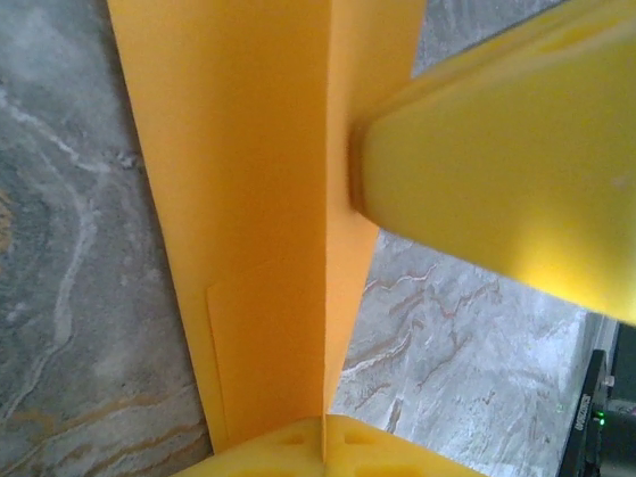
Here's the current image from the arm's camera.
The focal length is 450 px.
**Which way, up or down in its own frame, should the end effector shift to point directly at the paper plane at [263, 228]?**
up

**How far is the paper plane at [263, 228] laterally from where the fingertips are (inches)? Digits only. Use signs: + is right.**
-0.4

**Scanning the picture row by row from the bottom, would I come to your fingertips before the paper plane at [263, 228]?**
yes

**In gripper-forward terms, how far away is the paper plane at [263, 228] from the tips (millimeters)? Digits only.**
8

